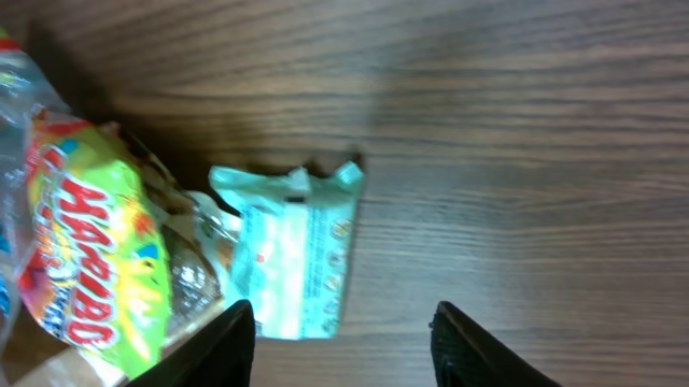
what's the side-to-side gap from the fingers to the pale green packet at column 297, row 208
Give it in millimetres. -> Left 23 millimetres.
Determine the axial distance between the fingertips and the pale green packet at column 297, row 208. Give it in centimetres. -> 8.6 centimetres.
